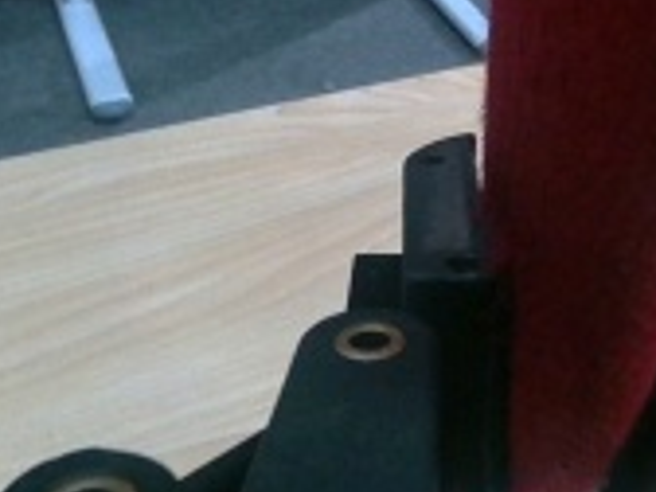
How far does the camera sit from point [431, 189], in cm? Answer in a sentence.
The camera sees point [431, 189] at a depth of 10.1 cm.

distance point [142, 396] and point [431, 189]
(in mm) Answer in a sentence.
Measured point to point, point [142, 396] and point [431, 189] are 259 mm apart.

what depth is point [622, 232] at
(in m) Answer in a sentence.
Along the camera's viewing axis, point [622, 232] is 0.067 m out.

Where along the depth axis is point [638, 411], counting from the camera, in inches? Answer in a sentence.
The distance from the camera to point [638, 411] is 3.1 in.

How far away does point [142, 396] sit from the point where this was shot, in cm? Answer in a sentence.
Point [142, 396] sits 33.9 cm from the camera.

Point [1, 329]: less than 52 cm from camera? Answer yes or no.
yes

